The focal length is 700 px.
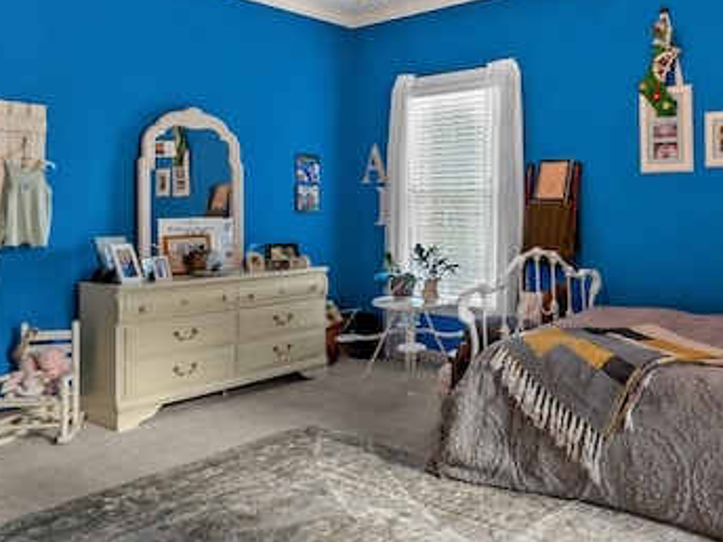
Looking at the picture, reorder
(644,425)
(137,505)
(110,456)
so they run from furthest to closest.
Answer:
(110,456) → (137,505) → (644,425)

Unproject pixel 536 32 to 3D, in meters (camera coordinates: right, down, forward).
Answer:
(1.15, -1.57, 4.36)

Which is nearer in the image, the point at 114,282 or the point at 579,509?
the point at 579,509

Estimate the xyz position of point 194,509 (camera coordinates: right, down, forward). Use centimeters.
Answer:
(-62, 92, 292)

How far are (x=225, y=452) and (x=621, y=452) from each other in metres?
1.90

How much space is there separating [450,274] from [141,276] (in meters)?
2.03

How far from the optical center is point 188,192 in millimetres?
4747

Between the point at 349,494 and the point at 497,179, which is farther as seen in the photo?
the point at 497,179

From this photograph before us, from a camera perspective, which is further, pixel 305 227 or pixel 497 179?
pixel 305 227

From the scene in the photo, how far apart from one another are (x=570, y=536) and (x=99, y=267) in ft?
10.2

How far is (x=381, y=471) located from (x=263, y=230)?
2.46 metres

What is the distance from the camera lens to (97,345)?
419 cm

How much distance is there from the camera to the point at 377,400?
4341 mm

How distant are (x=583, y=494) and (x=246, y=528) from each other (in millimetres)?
1281

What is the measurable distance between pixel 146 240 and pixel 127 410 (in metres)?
1.06

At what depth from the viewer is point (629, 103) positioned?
393 cm

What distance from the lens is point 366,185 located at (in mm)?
5587

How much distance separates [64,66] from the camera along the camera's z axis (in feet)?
13.7

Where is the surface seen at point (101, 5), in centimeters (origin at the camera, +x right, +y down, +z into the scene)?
(-150, -157, 429)

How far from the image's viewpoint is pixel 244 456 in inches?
137

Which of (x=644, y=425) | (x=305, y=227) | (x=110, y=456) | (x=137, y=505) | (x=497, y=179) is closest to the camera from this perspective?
(x=644, y=425)

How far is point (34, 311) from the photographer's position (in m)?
4.18

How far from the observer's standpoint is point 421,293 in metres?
4.94
